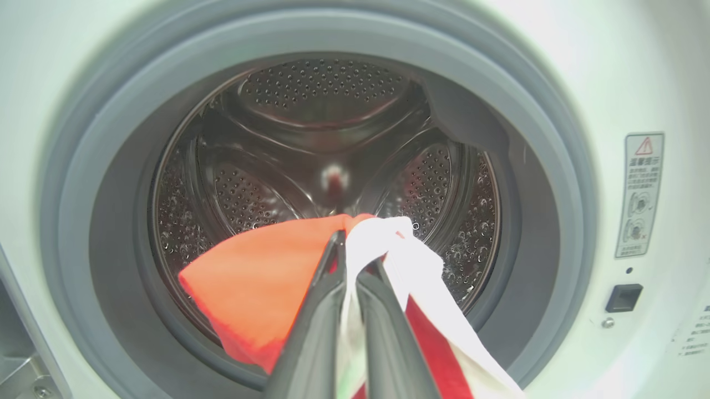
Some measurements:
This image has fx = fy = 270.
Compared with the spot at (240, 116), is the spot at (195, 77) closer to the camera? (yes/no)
Yes.
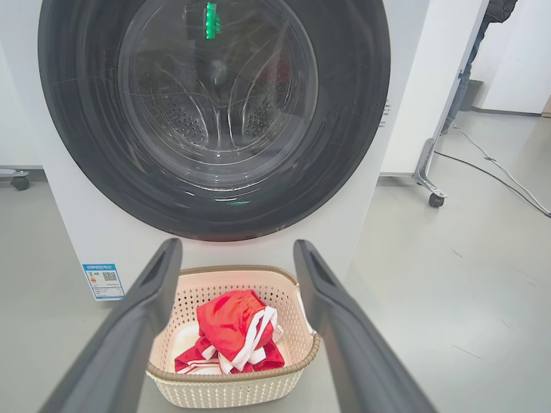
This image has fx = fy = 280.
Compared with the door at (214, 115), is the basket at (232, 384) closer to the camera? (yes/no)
Yes.
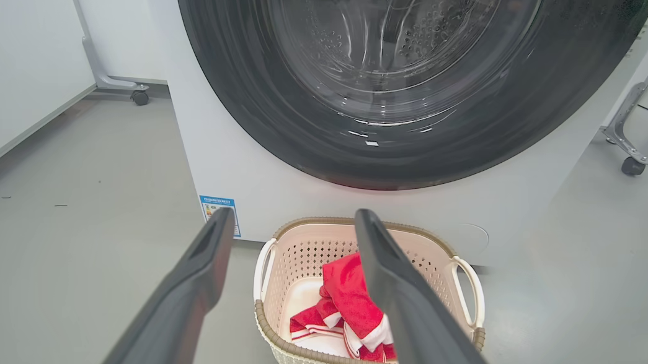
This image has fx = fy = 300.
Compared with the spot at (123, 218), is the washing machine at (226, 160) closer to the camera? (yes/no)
Yes.
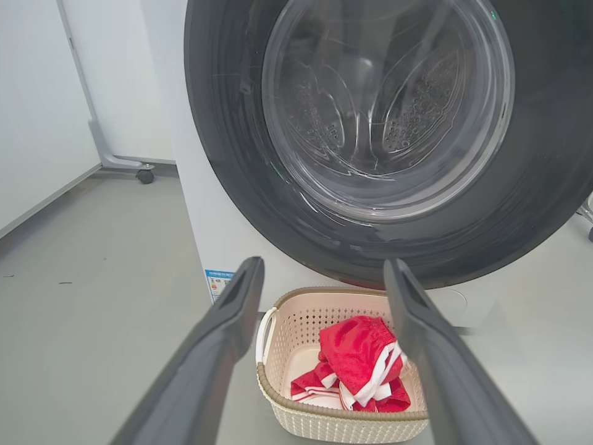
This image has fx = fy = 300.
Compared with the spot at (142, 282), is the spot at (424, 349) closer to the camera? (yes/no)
Yes.
